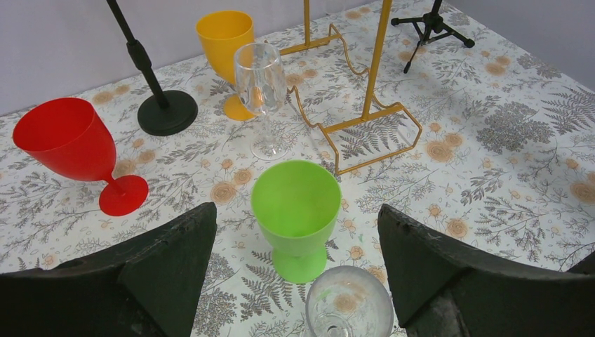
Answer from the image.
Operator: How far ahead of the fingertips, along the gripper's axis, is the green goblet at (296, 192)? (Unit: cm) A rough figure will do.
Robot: Close to 12 cm.
